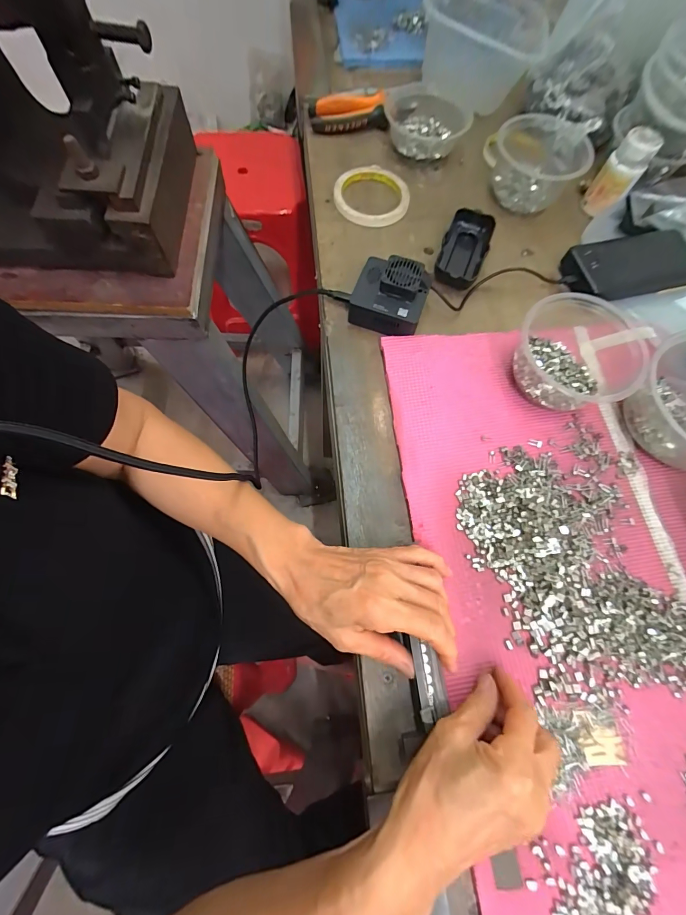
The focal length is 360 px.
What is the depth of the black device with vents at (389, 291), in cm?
40.2
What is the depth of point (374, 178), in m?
0.470
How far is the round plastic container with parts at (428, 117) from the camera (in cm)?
50.6
